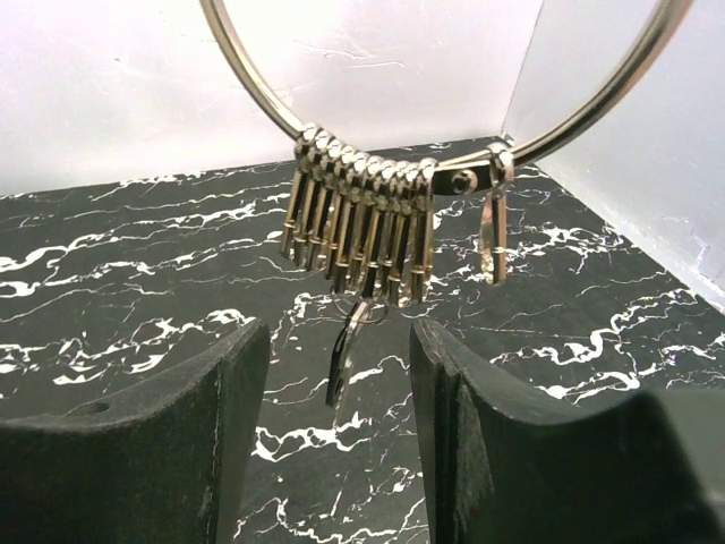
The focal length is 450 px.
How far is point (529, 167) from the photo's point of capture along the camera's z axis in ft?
2.199

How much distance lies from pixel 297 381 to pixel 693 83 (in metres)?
0.534

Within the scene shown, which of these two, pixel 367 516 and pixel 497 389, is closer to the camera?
pixel 497 389

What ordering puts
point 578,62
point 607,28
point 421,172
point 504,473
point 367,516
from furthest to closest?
point 578,62, point 607,28, point 367,516, point 421,172, point 504,473

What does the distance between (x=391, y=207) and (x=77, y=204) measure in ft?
1.660

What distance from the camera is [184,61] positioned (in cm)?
50.2

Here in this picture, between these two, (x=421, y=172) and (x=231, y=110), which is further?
(x=231, y=110)

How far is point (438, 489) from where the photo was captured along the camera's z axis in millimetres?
103

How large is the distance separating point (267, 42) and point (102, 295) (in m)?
0.343

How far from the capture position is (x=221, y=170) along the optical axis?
568 millimetres

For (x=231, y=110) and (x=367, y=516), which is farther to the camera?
(x=231, y=110)

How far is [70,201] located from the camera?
49.0cm

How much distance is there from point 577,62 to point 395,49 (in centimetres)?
25.3

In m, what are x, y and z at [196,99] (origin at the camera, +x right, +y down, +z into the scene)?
(-0.201, -0.214, 0.534)

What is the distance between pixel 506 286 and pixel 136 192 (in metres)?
0.433

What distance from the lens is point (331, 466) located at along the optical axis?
1.025 feet

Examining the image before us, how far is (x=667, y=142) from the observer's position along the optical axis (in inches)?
20.71

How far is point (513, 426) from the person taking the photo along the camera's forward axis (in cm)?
6.3

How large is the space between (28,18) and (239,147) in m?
0.239

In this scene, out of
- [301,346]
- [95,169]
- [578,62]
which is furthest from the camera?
[578,62]

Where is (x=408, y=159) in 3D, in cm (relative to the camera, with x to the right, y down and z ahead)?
(6.5, -16.9, 64.5)

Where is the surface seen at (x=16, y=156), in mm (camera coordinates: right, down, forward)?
(-390, -134, 495)

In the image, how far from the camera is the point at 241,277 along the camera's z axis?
43.6 centimetres
